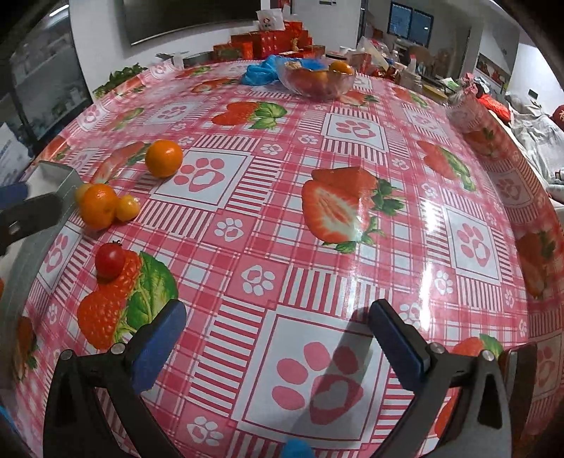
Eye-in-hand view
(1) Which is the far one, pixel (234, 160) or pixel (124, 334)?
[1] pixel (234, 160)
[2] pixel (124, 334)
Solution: [1] pixel (234, 160)
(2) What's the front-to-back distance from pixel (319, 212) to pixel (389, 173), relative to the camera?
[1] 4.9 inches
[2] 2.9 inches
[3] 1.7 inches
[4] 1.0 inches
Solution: [4] 1.0 inches
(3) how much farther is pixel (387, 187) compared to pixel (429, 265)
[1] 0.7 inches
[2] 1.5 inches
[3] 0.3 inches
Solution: [2] 1.5 inches
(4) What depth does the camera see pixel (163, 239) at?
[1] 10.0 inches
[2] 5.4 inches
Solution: [2] 5.4 inches
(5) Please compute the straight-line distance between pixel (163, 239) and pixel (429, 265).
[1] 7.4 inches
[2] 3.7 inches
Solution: [1] 7.4 inches
